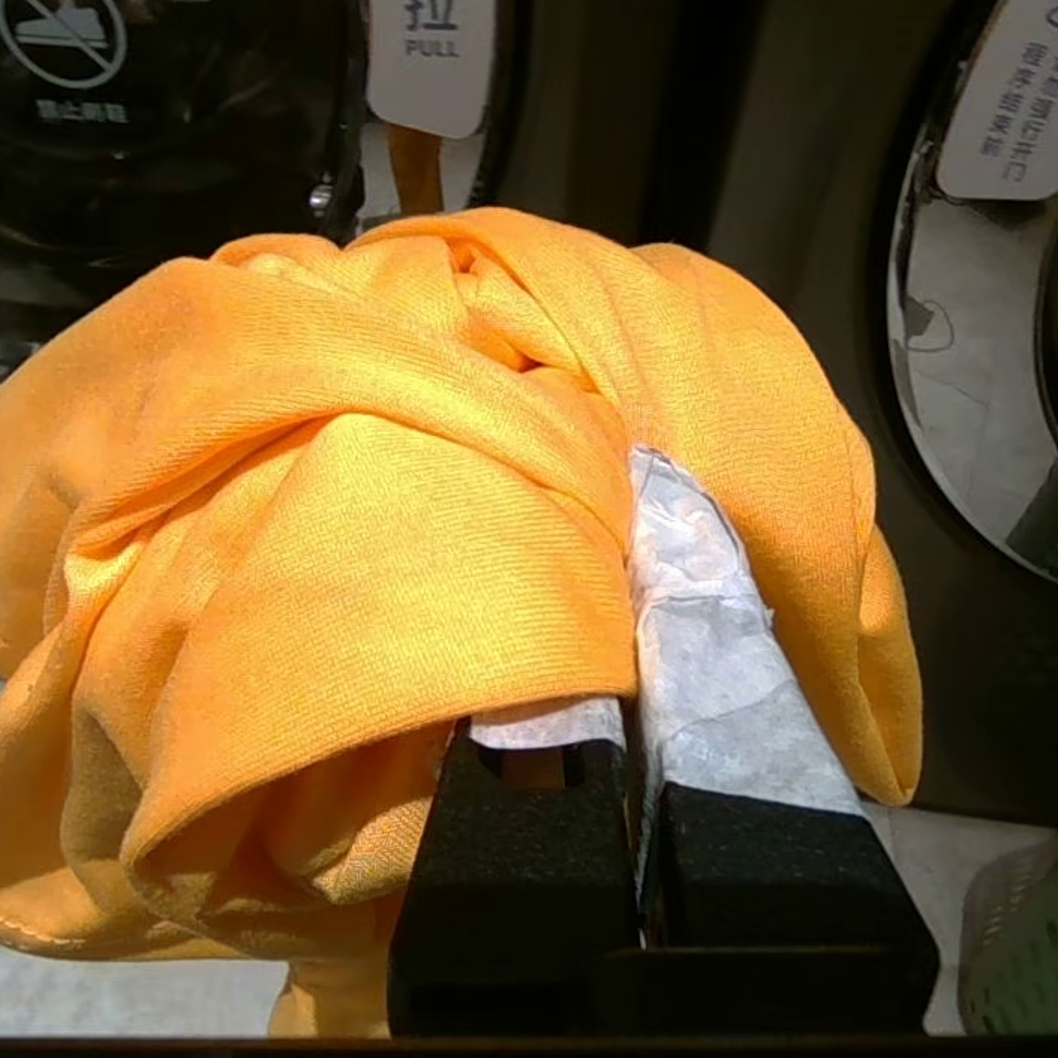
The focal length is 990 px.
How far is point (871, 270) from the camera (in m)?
0.45
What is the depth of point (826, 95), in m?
0.40
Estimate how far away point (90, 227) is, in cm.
49.0
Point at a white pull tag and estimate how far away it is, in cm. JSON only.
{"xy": [447, 48], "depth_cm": 40.6}
